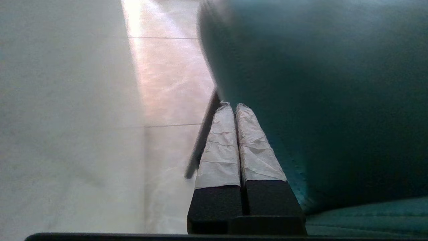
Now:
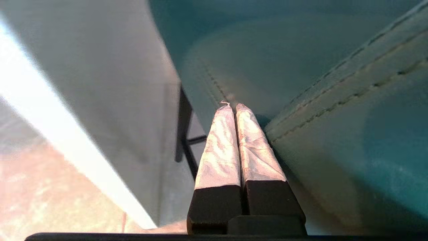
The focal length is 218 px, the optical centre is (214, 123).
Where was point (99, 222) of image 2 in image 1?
out of view
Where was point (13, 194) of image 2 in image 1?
out of view
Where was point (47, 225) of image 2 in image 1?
out of view
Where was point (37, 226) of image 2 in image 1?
out of view
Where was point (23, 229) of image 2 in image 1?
out of view
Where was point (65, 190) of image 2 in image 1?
out of view
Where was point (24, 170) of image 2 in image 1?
out of view
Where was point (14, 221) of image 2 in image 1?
out of view
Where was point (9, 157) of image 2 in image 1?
out of view
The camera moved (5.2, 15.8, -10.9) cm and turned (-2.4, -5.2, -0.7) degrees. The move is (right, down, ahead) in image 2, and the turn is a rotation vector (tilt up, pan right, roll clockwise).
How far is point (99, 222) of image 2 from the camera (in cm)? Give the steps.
Match in image 1: out of view, so can't triangulate
Estimated depth ≈ 62.5 cm
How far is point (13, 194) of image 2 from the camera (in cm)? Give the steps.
Match in image 1: out of view, so can't triangulate
Estimated depth ≈ 64.1 cm
